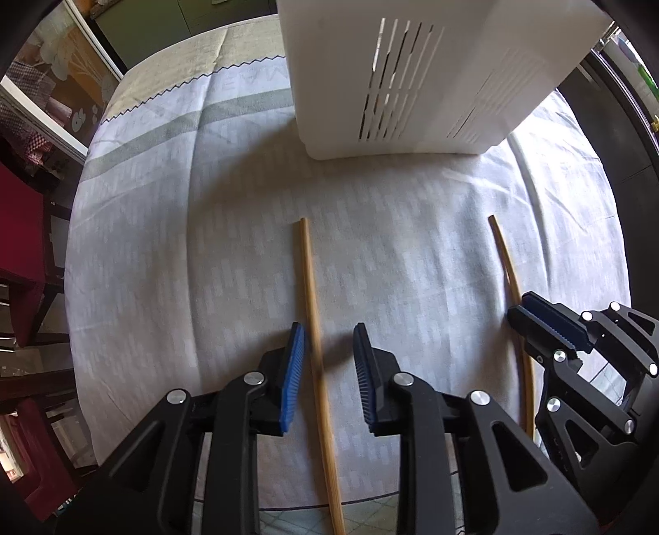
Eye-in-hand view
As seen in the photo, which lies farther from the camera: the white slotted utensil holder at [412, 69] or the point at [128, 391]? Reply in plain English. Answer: the point at [128, 391]
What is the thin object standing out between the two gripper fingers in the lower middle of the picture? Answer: It is a thin wooden stick, like a chopstick.
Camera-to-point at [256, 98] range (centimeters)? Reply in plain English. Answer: It's roughly 15.1 cm from the lens.
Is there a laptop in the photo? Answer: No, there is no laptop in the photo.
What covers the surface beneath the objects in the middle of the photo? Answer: A pale tablecloth
